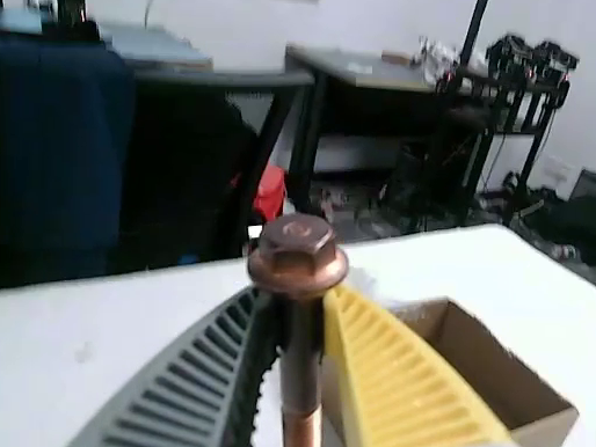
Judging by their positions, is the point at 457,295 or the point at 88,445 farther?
the point at 457,295

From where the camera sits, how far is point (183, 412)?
0.294 feet

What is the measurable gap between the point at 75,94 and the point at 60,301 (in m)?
0.193

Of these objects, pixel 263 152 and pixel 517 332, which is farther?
pixel 263 152

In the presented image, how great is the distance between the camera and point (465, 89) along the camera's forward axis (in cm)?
228.1

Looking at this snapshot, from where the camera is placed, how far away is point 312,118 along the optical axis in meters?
2.294

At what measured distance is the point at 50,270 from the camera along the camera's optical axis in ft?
1.795

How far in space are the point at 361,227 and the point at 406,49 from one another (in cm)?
90.2

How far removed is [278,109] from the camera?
0.710 m

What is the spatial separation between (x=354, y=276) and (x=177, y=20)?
172.0cm

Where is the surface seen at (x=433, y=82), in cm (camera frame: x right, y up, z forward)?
(59.4, 62.0, 225.7)

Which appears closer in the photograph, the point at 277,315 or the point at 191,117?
the point at 277,315

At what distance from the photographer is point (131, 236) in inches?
28.24

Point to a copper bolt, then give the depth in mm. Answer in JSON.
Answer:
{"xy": [297, 257], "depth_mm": 110}

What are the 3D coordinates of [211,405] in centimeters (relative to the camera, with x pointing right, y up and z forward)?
(-1.5, -3.1, 9.1)

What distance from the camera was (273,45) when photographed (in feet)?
7.262

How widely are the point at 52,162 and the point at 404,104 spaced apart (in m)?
2.191

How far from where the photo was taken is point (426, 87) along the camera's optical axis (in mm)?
2172
